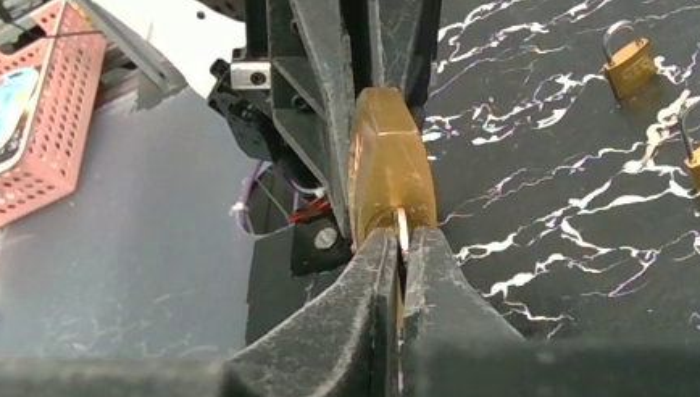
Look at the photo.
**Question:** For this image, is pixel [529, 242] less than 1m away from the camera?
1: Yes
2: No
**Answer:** 1

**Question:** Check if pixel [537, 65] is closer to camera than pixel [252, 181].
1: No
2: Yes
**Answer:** 2

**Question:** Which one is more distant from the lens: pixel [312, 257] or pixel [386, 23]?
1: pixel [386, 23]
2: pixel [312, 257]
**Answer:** 2

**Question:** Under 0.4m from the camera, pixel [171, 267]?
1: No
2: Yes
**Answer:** 1

